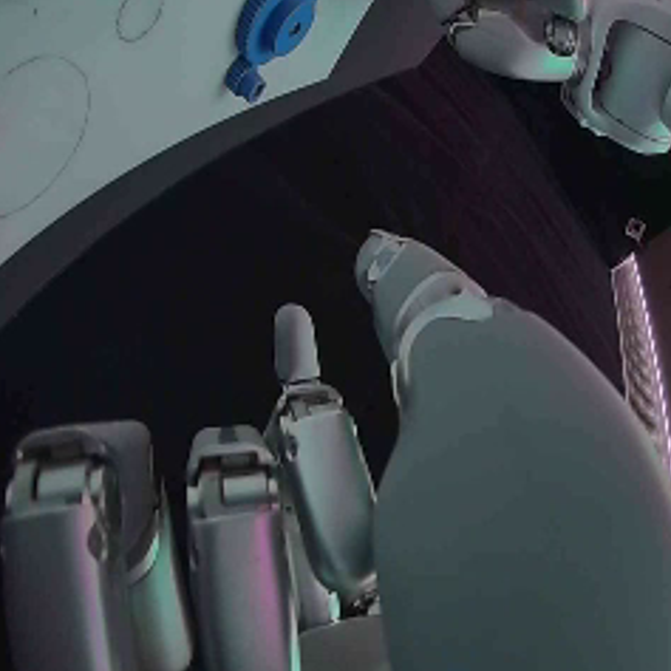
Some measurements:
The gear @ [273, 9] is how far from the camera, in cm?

20.3 centimetres.

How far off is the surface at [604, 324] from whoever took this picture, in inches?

80.0 inches.

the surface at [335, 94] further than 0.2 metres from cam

Yes.

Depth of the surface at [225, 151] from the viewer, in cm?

35.5 centimetres.

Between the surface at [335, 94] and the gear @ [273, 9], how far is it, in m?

0.314 metres.

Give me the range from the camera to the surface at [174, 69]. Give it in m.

0.191 metres.

